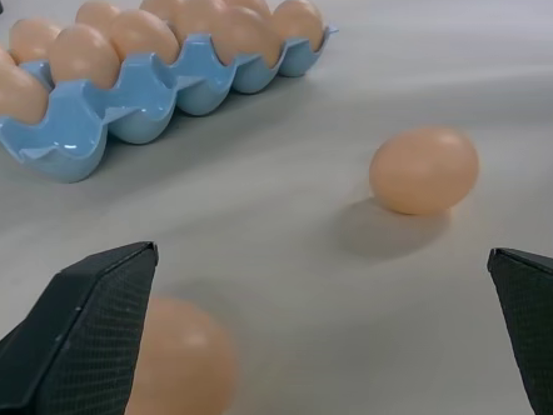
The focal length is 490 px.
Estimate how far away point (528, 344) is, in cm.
8.7
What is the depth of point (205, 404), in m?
0.124
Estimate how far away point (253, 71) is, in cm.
30.8
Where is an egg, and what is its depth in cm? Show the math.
Position in the image: (81, 53)
Endpoints: (49, 51), (120, 59)
Span in pixels = √((120 − 49)² + (59 − 51)²) = 71 px
Real span ≈ 4.0 cm
Distance = focal length × real span ÷ span in pixels = 490 × 4.0 ÷ 71 = 27.6 cm
